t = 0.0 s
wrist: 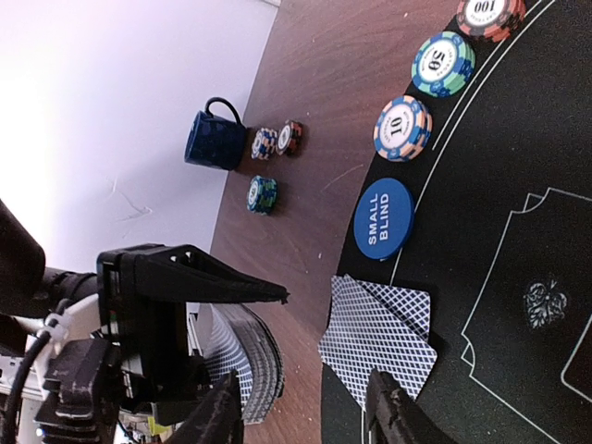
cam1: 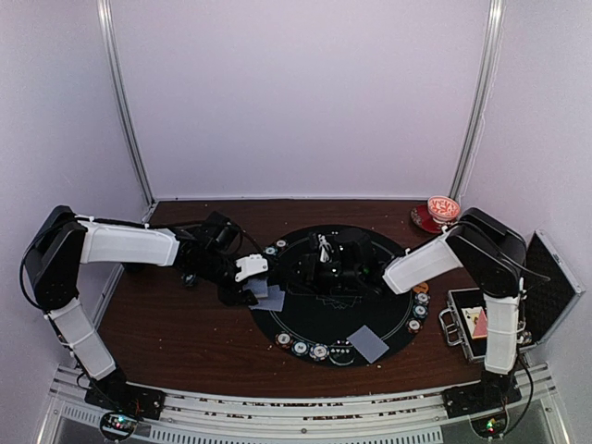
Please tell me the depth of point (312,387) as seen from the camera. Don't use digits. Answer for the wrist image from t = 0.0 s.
twenty-one centimetres
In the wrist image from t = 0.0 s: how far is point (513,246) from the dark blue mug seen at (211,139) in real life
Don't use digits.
forty-four centimetres
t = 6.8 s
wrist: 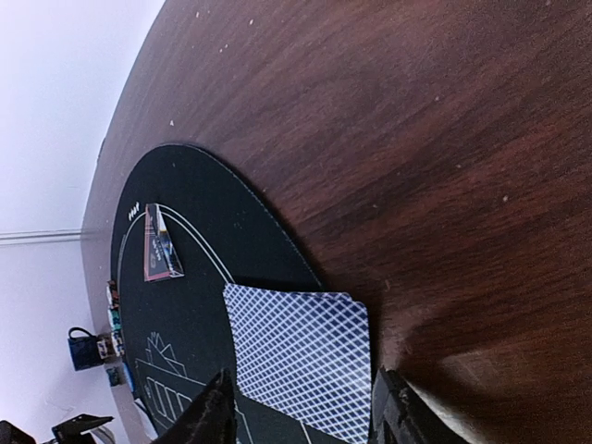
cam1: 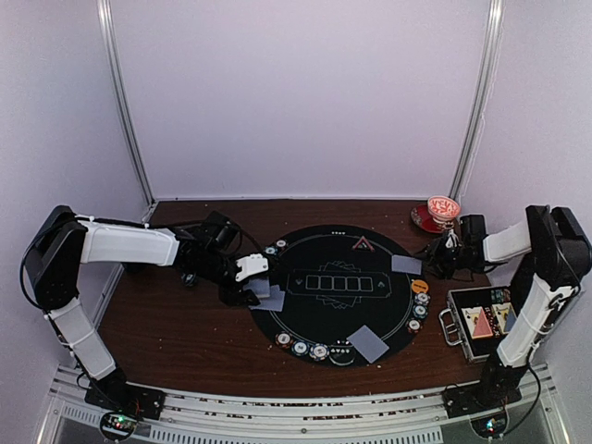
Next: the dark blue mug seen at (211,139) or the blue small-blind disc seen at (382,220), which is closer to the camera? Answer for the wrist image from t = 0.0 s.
the blue small-blind disc
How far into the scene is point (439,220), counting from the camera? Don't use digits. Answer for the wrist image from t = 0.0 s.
fifteen centimetres
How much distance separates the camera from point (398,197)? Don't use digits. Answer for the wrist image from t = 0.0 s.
seventeen centimetres
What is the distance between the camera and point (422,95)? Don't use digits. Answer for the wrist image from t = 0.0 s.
seventeen centimetres
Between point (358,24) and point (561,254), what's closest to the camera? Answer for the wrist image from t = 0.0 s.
point (561,254)
